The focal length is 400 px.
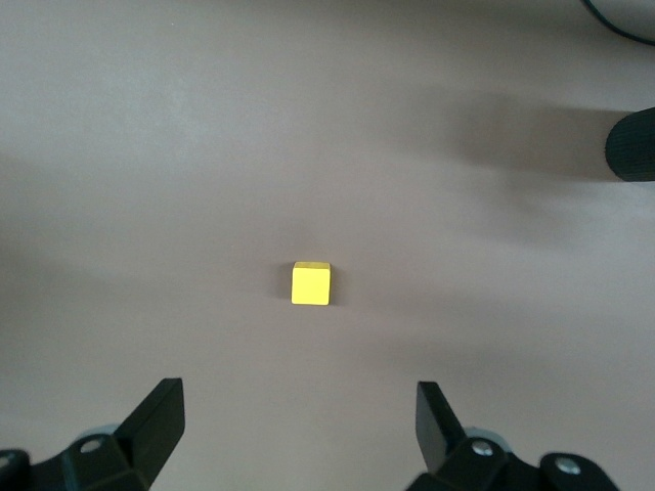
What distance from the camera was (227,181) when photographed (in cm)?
55.2

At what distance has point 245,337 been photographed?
585 mm

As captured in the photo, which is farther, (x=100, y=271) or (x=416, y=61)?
(x=100, y=271)

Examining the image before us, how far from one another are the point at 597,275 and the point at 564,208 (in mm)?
112

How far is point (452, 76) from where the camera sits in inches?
20.82

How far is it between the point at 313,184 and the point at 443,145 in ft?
0.611

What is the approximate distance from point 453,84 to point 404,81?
0.218 ft

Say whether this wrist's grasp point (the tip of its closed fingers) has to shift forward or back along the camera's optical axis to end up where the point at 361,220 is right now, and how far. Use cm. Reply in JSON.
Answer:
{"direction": "forward", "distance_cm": 39.5}

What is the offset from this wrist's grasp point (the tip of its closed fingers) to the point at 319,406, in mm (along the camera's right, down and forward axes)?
(-5, 183, 436)

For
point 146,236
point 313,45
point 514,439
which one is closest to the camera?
point 313,45

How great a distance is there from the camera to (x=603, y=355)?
0.583 metres

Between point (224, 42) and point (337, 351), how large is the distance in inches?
18.05

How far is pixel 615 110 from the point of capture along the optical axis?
20.97 inches

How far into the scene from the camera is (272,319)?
581 millimetres

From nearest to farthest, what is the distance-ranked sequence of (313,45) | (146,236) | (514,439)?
(313,45) → (146,236) → (514,439)

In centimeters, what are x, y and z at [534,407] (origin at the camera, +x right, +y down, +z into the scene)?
(31.1, 24.4, 59.6)

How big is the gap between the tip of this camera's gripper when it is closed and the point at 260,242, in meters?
0.416

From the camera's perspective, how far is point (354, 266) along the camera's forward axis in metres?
0.568

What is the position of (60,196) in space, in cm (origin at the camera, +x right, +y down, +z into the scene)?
(-38.3, -7.1, 55.8)

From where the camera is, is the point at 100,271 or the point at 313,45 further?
the point at 100,271

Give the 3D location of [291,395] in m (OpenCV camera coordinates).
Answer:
(-0.059, 0.224, 0.597)

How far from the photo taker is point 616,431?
60.0 centimetres

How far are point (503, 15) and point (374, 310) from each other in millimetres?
434

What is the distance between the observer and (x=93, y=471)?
0.100 metres

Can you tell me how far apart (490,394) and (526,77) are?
0.456 meters

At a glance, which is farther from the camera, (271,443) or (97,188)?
(271,443)

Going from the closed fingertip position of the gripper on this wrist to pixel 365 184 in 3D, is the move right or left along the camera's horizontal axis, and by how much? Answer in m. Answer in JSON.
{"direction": "right", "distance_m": 0.060}
